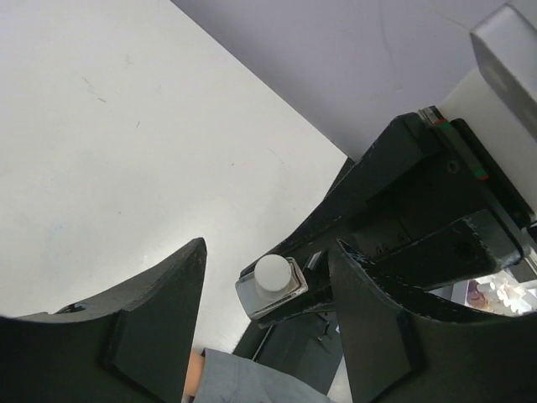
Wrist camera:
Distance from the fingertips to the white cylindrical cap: 1.4 centimetres.
